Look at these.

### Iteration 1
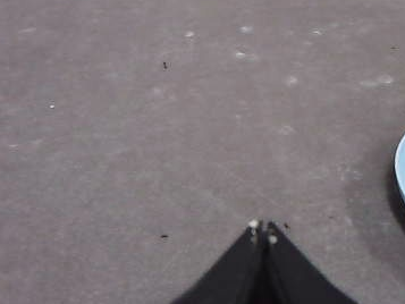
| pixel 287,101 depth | 439mm |
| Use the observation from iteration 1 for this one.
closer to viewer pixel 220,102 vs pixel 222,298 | pixel 222,298 |

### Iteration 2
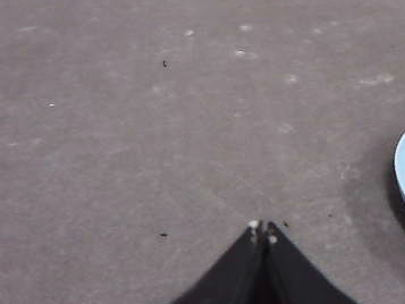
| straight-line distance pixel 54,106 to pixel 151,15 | 233mm |
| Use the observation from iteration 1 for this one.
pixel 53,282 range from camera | 292mm |
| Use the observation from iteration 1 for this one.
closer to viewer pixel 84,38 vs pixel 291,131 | pixel 291,131 |
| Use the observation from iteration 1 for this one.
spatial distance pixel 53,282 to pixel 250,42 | 350mm |
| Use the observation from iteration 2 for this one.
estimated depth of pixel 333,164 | 356mm |
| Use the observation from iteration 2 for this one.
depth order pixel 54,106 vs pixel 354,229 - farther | pixel 54,106 |
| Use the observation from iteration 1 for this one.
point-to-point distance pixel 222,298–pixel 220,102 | 361mm |
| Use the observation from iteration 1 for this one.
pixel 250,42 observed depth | 555mm |
